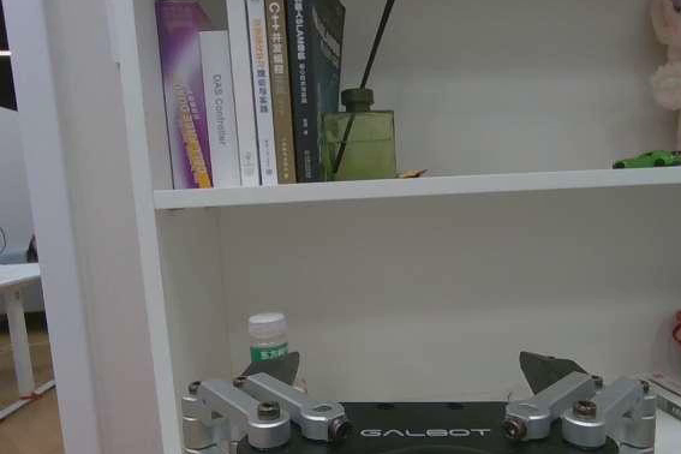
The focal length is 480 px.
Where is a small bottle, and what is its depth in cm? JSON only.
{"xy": [268, 329], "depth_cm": 51.2}
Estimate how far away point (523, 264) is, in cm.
76.2
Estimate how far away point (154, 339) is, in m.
0.471
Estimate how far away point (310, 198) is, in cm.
48.6
